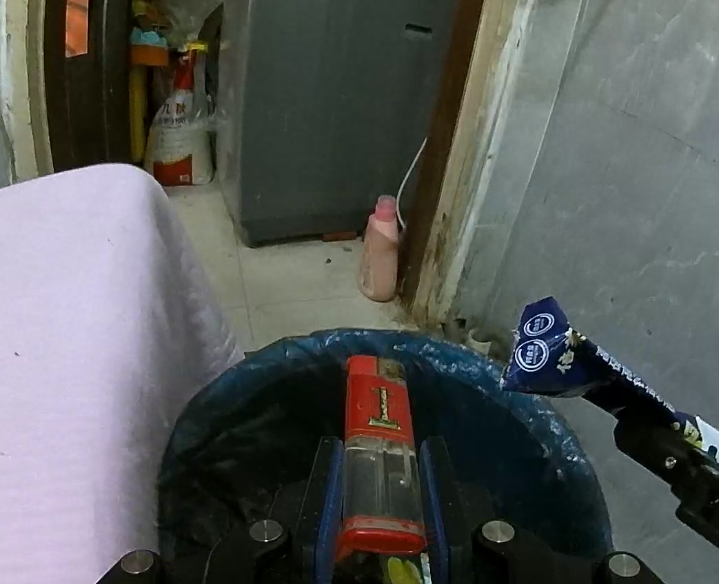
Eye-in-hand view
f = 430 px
How much greater is the camera distance to point (258, 132) than to point (69, 492)?
A) 82.3 cm
B) 335.8 cm
C) 131.5 cm
D) 210.1 cm
A
Figure out the depth difference between point (455, 161) and the closer point (544, 529)
A) 47.9 cm
B) 22.1 cm
A
Which has the lower depth value, point (282, 111) or point (324, 213)?
A) point (324, 213)
B) point (282, 111)
B
what is distance of point (684, 332) to the camera
A) 25.7 cm
B) 74.1 cm
C) 43.6 cm
C
